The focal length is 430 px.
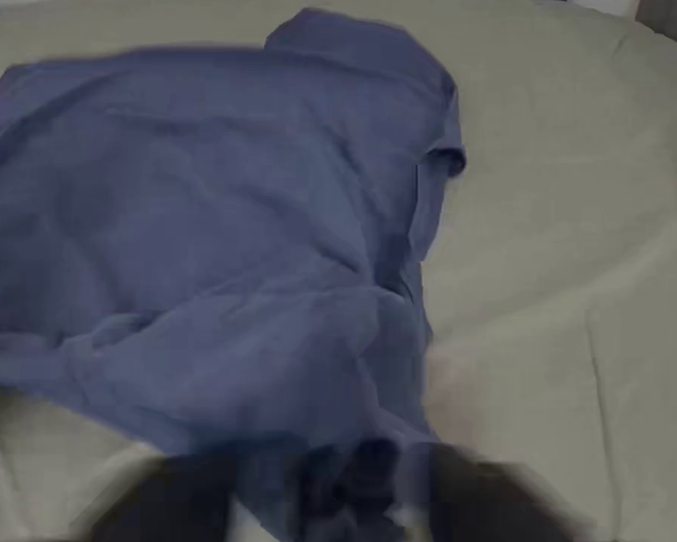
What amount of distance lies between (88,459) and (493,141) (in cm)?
42.1

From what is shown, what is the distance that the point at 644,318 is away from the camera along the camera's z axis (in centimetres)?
27.5

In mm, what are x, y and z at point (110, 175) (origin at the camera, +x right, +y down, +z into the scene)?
(-194, -80, 324)

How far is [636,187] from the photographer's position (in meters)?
0.359

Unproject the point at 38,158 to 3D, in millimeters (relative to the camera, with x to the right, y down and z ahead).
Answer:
(-304, -113, 355)

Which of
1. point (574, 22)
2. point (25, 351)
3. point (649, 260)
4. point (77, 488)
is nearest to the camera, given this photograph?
point (77, 488)

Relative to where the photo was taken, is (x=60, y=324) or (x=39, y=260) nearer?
(x=60, y=324)

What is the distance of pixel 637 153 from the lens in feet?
1.283

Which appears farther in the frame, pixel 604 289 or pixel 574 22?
pixel 574 22

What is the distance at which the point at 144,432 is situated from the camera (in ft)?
0.650

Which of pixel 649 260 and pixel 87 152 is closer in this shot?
pixel 649 260

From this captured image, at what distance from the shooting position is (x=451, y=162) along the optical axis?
1.195 ft

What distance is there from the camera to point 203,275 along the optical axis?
0.260m

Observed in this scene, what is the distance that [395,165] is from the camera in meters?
0.355

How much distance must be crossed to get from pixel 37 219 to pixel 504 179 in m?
0.399

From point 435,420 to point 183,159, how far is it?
0.283 m

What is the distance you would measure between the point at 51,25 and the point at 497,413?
1017 millimetres

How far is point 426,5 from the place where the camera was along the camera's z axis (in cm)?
66.2

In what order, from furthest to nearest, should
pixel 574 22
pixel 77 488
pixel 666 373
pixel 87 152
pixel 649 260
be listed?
1. pixel 574 22
2. pixel 87 152
3. pixel 649 260
4. pixel 666 373
5. pixel 77 488

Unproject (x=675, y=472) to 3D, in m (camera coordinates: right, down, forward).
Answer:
(0.225, 0.135, 0.206)

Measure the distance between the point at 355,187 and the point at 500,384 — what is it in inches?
7.14

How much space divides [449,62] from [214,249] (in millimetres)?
405

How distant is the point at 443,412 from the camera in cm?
23.6
